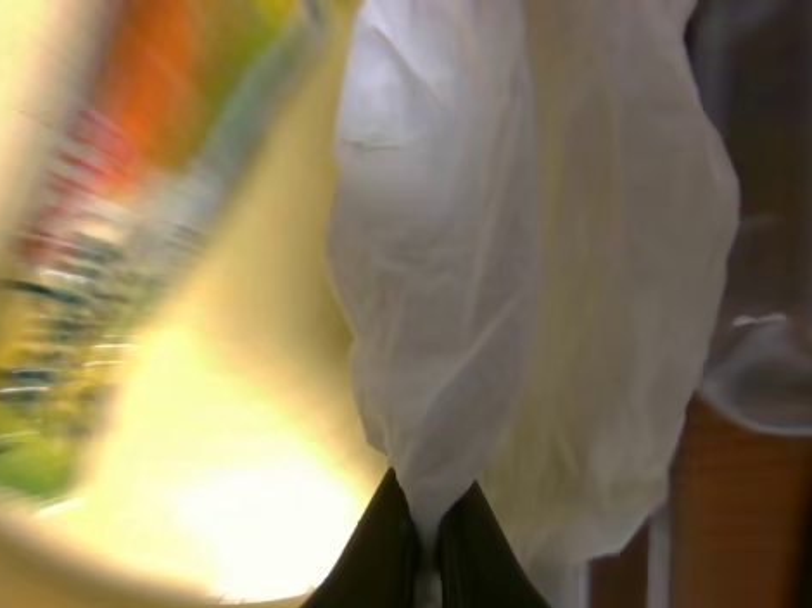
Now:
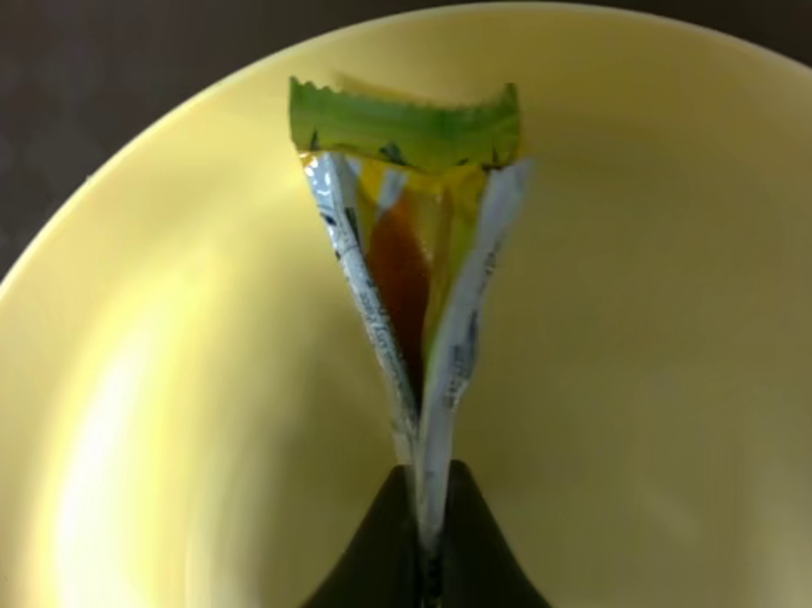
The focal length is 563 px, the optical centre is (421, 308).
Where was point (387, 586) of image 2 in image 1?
on the gripper
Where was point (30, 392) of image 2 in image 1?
out of view
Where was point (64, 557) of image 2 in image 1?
out of view
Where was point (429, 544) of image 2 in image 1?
on the gripper
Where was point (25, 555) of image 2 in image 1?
out of view
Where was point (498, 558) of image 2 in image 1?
on the gripper
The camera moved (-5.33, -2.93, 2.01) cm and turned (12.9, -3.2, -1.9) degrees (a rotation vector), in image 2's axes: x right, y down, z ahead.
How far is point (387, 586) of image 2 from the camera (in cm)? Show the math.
In image 1: it moves with the camera, so can't triangulate
Estimated depth ≈ 6.2 cm
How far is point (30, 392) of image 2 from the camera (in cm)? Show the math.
In image 1: out of view, so can't triangulate
Estimated depth ≈ 9.2 cm
